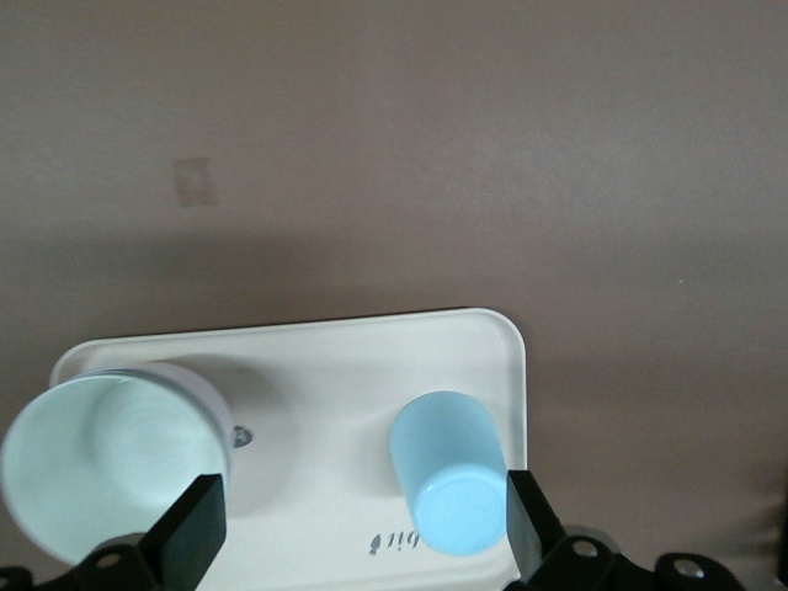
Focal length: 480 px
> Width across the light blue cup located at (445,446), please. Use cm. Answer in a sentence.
The physical width of the light blue cup located at (445,446) comes out to 6.0 cm.
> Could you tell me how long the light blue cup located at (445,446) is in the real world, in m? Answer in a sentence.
The longest measurement of the light blue cup located at (445,446) is around 0.099 m.
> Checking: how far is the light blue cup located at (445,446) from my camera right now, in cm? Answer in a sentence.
From the viewpoint of this photo, the light blue cup located at (445,446) is 27.1 cm away.
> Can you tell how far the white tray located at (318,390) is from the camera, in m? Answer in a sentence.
From the lens, the white tray located at (318,390) is about 0.322 m away.
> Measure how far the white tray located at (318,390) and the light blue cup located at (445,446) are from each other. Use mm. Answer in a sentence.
The white tray located at (318,390) and the light blue cup located at (445,446) are 98 mm apart.
